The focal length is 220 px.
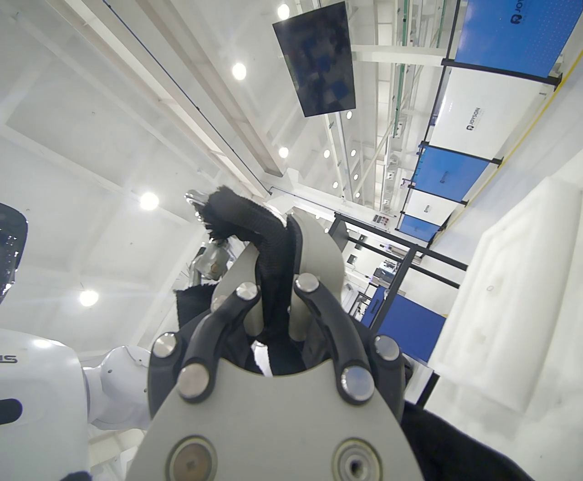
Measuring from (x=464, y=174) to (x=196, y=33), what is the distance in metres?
4.34

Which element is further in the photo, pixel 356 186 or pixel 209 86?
pixel 356 186

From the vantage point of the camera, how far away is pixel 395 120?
5.23 meters

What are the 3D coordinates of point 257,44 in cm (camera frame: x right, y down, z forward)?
(-31.3, -298.2, 327.3)

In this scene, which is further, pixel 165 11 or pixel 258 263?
pixel 165 11

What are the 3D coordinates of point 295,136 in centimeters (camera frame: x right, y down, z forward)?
(39.8, -223.2, 491.3)

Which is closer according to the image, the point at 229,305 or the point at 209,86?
the point at 229,305

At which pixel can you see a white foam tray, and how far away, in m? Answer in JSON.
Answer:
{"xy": [505, 291], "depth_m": 0.266}

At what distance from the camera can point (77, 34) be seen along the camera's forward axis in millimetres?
2124

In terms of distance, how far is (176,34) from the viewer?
2487 mm

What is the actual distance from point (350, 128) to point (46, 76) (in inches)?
226.31

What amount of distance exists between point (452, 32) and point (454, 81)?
0.58 meters

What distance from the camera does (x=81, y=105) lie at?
2460 mm

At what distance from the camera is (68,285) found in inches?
122.91

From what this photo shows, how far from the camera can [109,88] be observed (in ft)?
8.46

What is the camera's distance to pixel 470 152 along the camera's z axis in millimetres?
3028

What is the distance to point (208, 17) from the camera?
2.61 m

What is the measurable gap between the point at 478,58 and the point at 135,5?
12.397 ft

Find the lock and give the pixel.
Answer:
(212, 262)
